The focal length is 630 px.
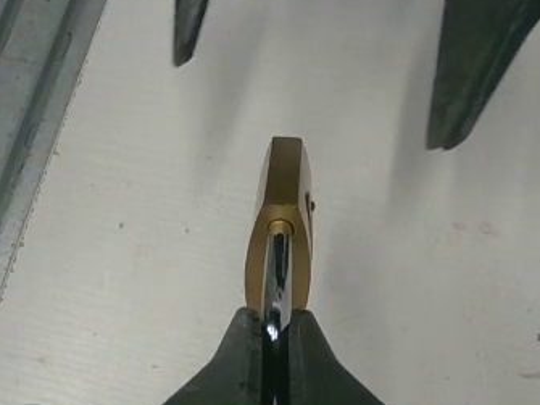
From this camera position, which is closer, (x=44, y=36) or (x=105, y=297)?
(x=105, y=297)

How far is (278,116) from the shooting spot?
0.301 meters

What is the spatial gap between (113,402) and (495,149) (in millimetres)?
208

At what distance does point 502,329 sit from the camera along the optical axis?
0.879 ft

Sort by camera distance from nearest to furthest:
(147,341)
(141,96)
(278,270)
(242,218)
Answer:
(278,270)
(147,341)
(242,218)
(141,96)

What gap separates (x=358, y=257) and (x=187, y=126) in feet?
0.328

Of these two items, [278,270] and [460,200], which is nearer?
[278,270]

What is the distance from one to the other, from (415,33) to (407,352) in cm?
16.0

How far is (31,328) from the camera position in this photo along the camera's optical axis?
26.2cm

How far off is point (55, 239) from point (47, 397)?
68 mm

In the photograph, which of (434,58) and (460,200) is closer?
(460,200)

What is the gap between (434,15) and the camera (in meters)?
0.324

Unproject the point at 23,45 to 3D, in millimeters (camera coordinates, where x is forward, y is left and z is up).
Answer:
(314, 120, 76)

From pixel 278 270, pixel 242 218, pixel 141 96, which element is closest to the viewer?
pixel 278 270

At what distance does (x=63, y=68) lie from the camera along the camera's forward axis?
309mm

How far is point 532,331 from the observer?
0.268 meters

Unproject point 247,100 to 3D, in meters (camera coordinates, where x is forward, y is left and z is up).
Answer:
(0.303, 0.011, 0.048)

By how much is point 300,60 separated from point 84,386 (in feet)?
0.592

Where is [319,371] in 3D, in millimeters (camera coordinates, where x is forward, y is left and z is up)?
(101, -8, -28)

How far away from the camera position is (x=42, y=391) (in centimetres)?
25.4

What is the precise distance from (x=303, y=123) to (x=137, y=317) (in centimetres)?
11.7

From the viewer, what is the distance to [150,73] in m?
0.307

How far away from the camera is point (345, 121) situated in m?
0.301
